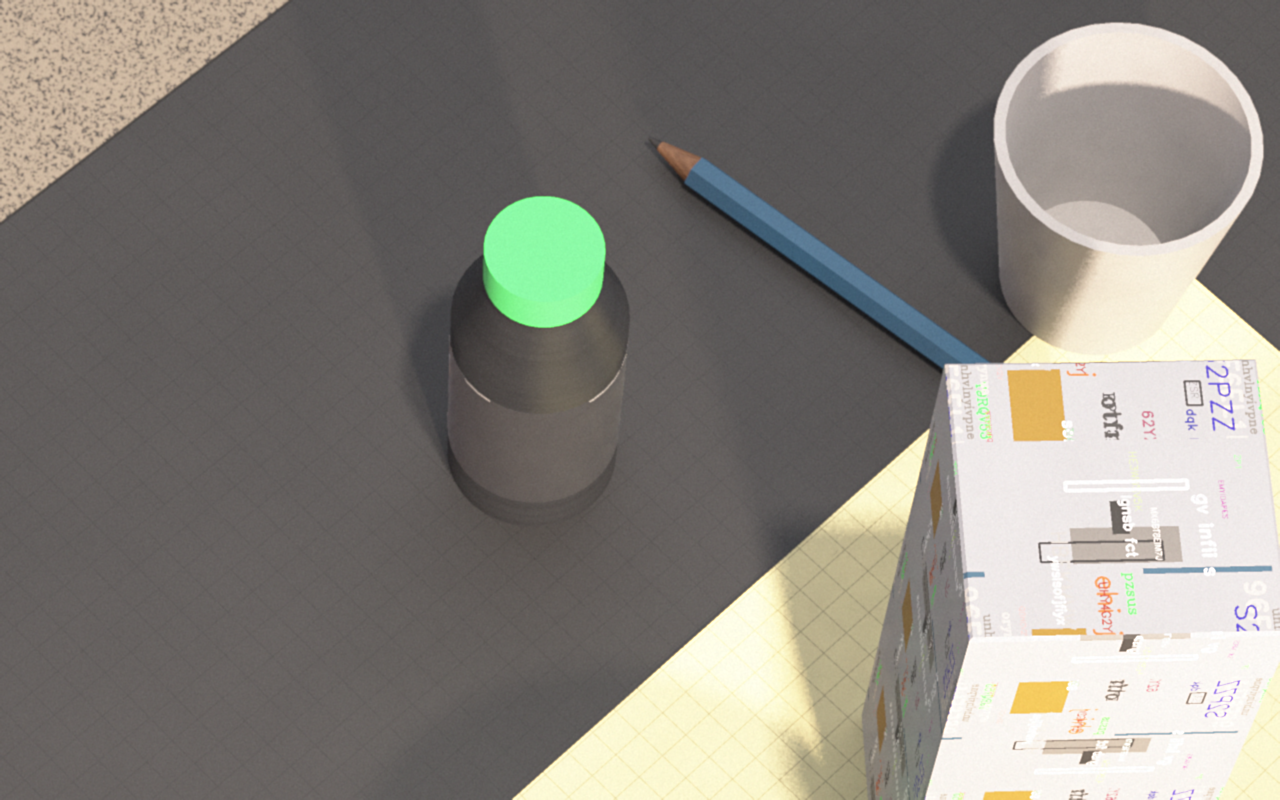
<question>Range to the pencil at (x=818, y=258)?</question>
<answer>In camera coordinates, the pencil at (x=818, y=258) has a depth of 122.4 centimeters.</answer>
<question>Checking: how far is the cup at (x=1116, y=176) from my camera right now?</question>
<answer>Relative to the camera, the cup at (x=1116, y=176) sits at a depth of 123.2 centimeters.</answer>
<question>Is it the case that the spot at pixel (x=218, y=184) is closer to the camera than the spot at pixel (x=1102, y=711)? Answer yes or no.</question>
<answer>no</answer>
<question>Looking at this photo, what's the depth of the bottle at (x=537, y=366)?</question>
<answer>From the viewpoint of this photo, the bottle at (x=537, y=366) is 111.9 centimeters away.</answer>
